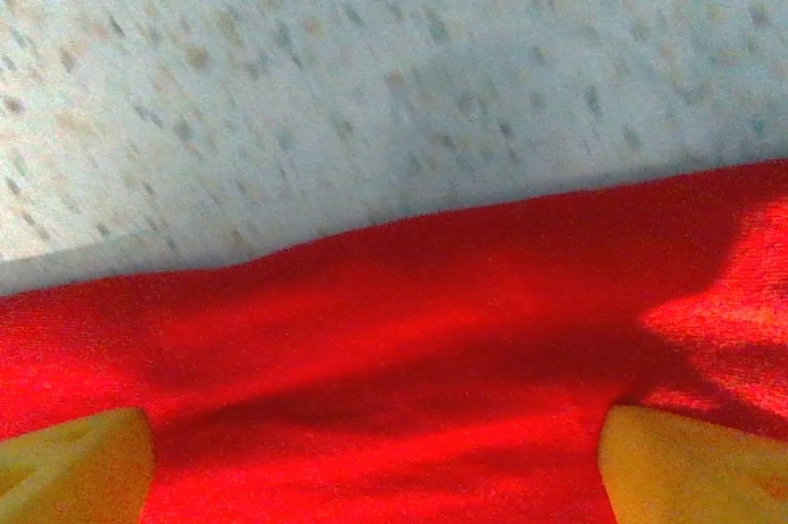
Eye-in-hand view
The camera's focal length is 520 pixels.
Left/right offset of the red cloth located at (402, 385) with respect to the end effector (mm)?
5 mm to the right
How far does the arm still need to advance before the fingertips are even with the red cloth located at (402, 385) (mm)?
7 mm
